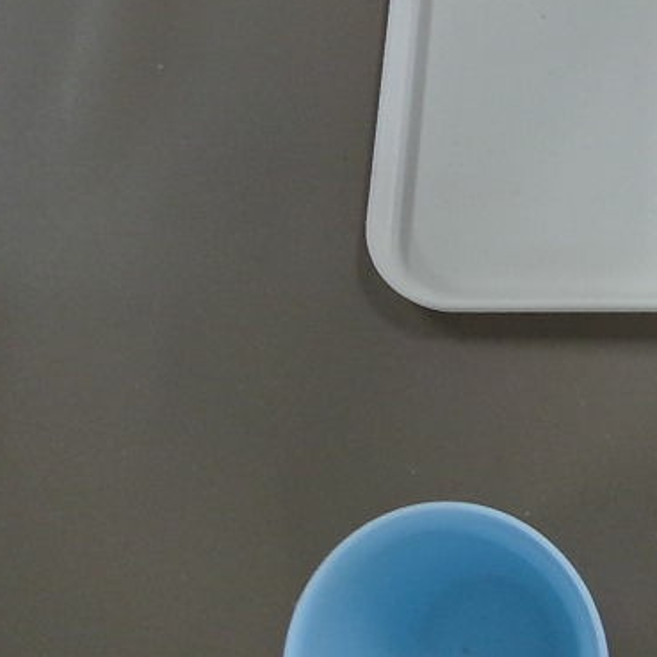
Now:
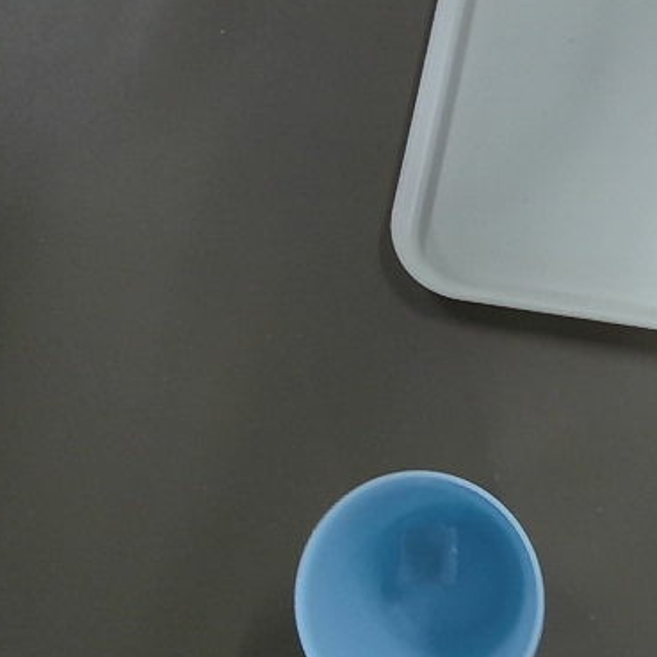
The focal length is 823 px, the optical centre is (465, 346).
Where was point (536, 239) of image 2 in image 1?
[535, 233]
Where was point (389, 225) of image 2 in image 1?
[365, 243]
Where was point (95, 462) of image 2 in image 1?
[50, 562]
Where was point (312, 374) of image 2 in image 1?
[295, 424]
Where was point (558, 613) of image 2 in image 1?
out of view
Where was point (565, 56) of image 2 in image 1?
[538, 33]
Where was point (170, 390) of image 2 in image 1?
[131, 466]
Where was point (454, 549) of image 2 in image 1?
[489, 608]
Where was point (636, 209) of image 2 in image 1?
[645, 183]
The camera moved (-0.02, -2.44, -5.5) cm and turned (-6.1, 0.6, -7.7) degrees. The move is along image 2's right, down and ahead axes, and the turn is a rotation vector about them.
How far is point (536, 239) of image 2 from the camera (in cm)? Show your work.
Same point in image 1: (535, 233)
Lens distortion: small
With the camera's turn undone = (535, 233) rotated by (6.1, -0.6, 7.7) degrees = (548, 153)
Shift in y = 153 − 239 = -86 px
Pixels from centre = 153 − 346 = -193 px
Depth = (focal length × move down − pixels from centre × move ahead) ÷ shift = (823 × (-2.44) − (-193) × (-5.5)) ÷ (-86) = (-2008.12 − 1061.5) ÷ (-86) = -3069.62 ÷ (-86) = 35.7 cm
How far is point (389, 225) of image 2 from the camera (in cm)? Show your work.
Same point in image 1: (365, 243)
Lens distortion: small
With the camera's turn undone = (365, 243) rotated by (6.1, -0.6, 7.7) degrees = (375, 139)
Shift in y = 139 − 225 = -86 px
Pixels from centre = 139 − 346 = -207 px
Depth = (focal length × move down − pixels from centre × move ahead) ÷ shift = (823 × (-2.44) − (-207) × (-5.5)) ÷ (-86) = (-2008.12 − 1138.5) ÷ (-86) = -3146.62 ÷ (-86) = 36.6 cm
